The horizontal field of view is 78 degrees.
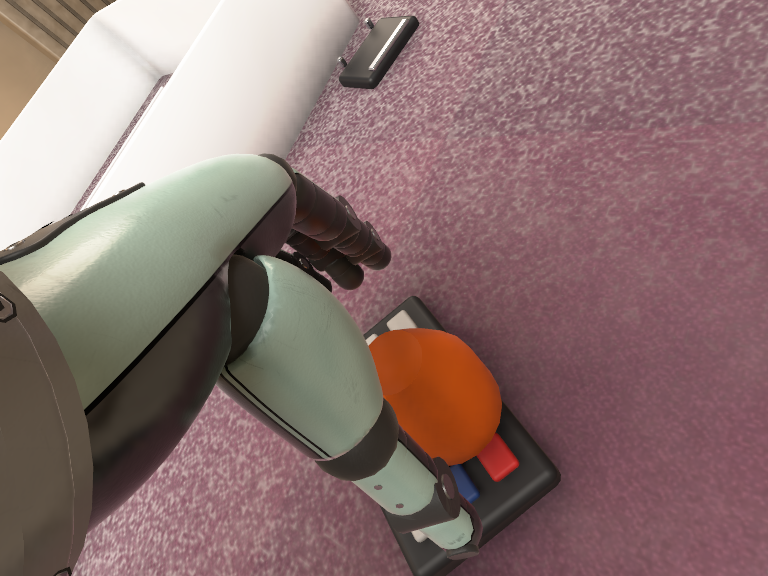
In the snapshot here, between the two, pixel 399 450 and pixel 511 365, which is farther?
pixel 511 365

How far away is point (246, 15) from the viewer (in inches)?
16.05

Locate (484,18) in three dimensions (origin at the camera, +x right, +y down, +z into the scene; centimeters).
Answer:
(8.3, -22.2, 39.0)

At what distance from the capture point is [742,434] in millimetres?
183

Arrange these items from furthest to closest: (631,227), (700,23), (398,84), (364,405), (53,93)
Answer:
(53,93), (398,84), (700,23), (631,227), (364,405)

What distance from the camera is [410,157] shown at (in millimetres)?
362

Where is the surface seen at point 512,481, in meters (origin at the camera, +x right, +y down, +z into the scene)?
(0.056, 0.085, 0.207)

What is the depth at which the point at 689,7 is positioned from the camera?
28.5cm

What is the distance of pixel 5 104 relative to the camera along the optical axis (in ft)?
6.869

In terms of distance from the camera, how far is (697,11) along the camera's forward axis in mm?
281

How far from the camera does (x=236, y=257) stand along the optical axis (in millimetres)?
92

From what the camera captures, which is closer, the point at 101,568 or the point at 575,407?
the point at 575,407

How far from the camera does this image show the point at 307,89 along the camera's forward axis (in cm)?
46.8

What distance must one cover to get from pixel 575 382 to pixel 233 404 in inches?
9.35

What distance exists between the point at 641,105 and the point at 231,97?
0.317 metres

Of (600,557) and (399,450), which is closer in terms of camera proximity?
(399,450)

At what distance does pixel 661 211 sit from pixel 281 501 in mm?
266

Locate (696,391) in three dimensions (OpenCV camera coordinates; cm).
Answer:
(13.0, 4.3, 19.7)

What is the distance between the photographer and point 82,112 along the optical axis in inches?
28.77

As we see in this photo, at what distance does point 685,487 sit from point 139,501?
1.159 ft

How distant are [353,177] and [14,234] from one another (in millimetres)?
597

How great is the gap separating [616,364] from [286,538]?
20.3 centimetres

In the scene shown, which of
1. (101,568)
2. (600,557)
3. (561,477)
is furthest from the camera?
(101,568)
